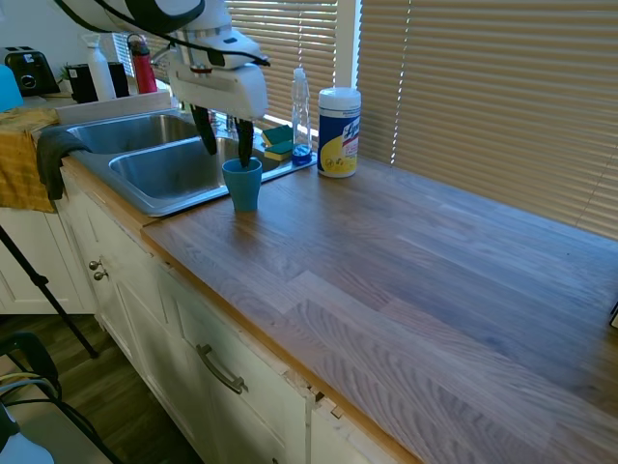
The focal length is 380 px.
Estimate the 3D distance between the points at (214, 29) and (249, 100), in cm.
10.3
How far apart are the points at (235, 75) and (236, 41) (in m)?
0.051
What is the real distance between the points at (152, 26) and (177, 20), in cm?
3.1
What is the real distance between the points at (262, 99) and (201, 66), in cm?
10.2
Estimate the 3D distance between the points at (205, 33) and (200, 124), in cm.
17.7
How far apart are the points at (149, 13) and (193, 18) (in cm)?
6.6
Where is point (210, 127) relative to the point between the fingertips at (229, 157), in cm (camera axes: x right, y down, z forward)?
-3.3, -5.2, -0.9
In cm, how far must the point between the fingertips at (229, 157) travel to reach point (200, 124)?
7.5
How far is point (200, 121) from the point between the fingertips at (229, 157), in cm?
7.8
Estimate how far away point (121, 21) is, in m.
0.461
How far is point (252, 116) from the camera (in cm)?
57.0
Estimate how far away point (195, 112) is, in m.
0.665
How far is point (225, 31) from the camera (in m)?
0.542
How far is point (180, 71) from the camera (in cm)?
62.3
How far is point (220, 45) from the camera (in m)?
0.524
